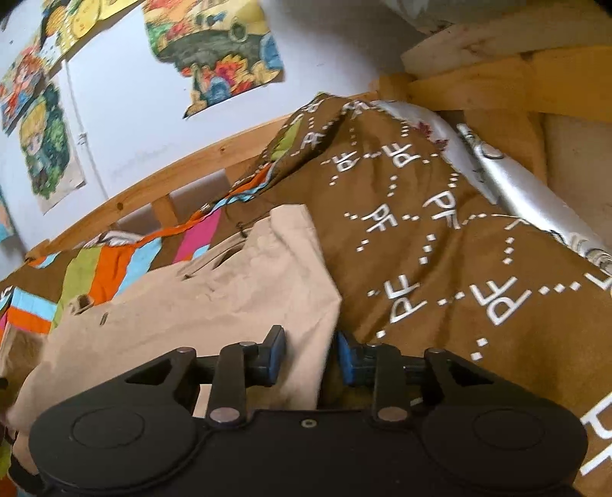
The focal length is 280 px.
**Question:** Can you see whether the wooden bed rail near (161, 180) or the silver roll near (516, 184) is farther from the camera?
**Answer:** The wooden bed rail.

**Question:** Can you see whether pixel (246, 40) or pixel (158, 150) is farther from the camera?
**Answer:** Pixel (158, 150).

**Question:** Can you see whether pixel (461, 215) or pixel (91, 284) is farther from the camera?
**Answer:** Pixel (91, 284).

